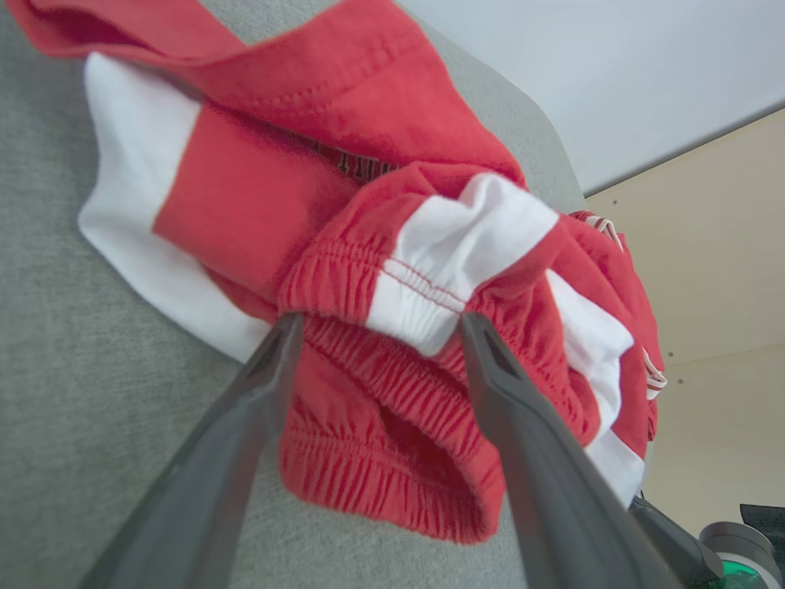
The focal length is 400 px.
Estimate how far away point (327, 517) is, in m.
0.122
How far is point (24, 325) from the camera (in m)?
0.084
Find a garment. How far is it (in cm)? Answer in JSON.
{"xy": [248, 227], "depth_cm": 10.2}
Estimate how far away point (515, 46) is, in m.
0.591
